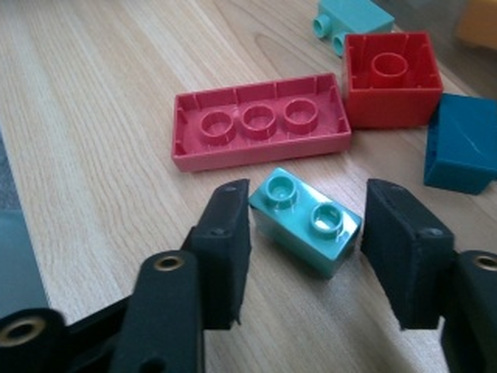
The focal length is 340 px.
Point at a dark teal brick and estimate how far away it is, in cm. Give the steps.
Pixel: (458, 143)
Opposite edges: (465, 191), (475, 99)
Apparent span = √((475 − 465)² + (191 − 99)²) = 93 px
Real span ≈ 3.3 cm
Depth = focal length × real span ÷ apparent span = 340 × 3.3 ÷ 93 = 12.1 cm
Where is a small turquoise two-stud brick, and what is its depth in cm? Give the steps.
Pixel: (306, 218)
Opposite edges: (258, 186), (347, 250)
Apparent span = √((347 − 258)² + (250 − 186)²) = 110 px
Real span ≈ 2.7 cm
Depth = focal length × real span ÷ apparent span = 340 × 2.7 ÷ 110 = 8.3 cm
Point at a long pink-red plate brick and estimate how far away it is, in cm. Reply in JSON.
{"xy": [260, 123], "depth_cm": 13.1}
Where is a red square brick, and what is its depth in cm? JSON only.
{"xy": [390, 80], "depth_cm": 12.1}
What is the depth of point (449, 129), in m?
0.113
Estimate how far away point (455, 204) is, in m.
0.116
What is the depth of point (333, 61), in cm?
15.7
